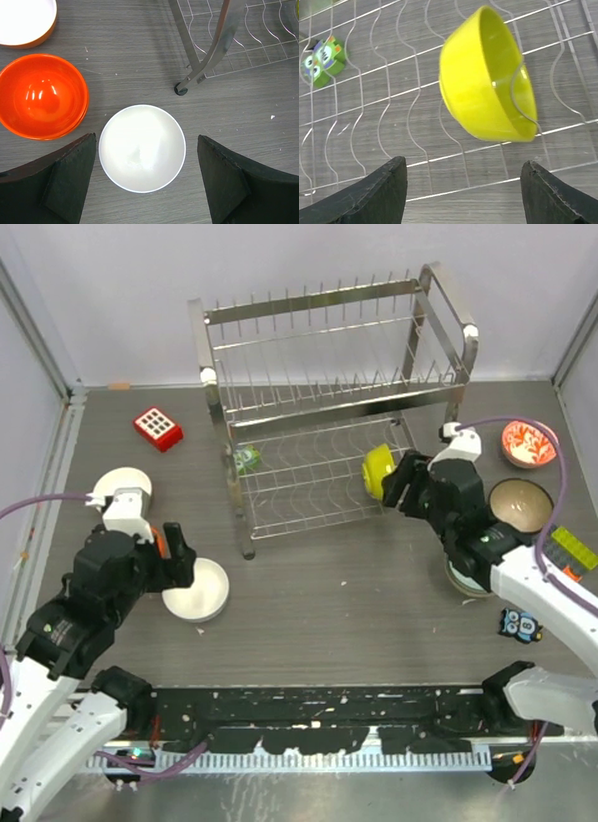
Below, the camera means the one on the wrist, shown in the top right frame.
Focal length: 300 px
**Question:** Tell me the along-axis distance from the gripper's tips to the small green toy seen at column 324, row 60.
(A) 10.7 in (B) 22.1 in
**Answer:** (A) 10.7 in

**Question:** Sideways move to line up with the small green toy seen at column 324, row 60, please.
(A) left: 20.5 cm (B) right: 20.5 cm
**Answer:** (A) left: 20.5 cm

